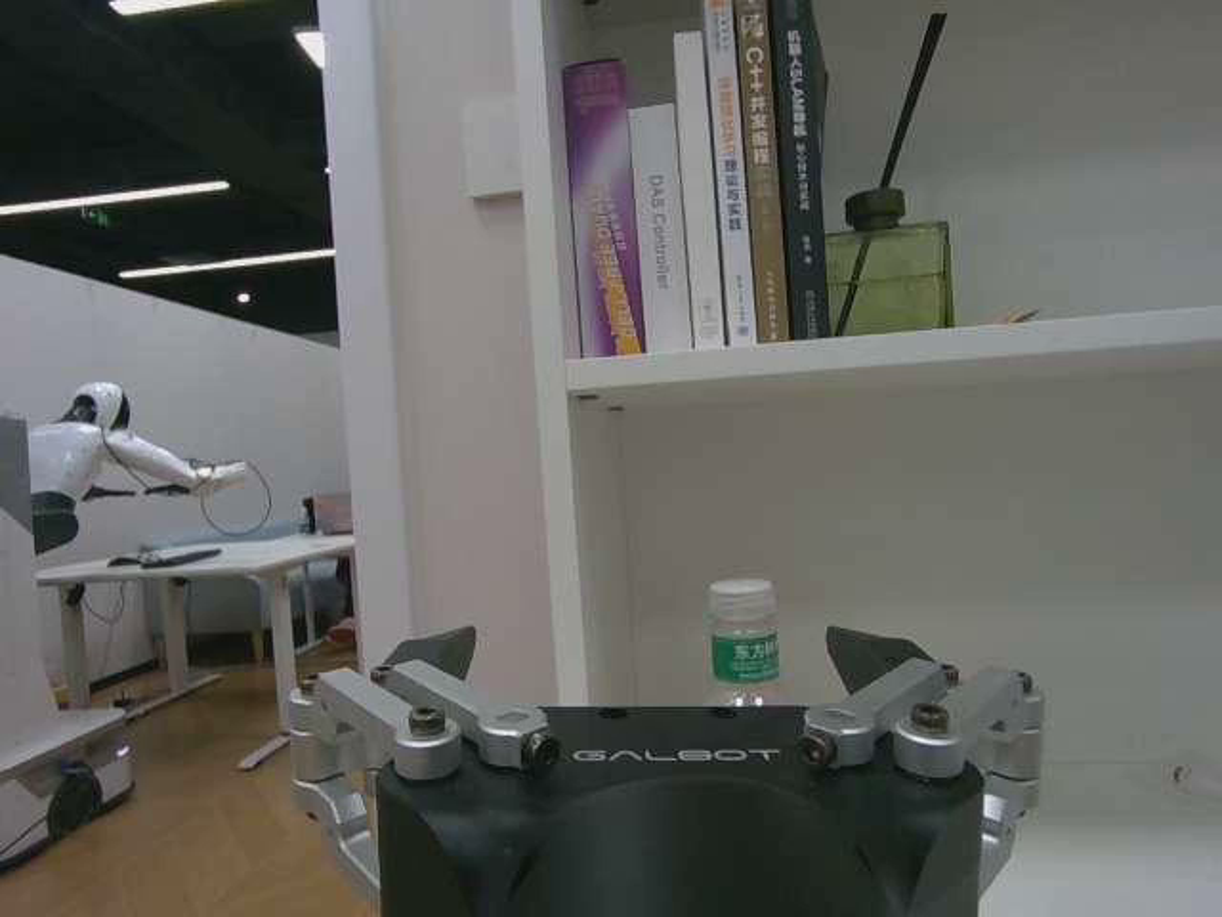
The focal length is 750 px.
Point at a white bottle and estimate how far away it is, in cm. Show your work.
Location: (745, 650)
Endpoints: (711, 643), (778, 641)
Apparent span = √((778 - 711)² + (643 - 641)²) = 67 px
Actual span ≈ 4.0 cm
Distance = focal length · actual span / apparent span = 750 · 4.0 / 67 = 44.8 cm
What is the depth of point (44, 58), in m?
4.096
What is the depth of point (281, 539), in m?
3.632
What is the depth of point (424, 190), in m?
0.705
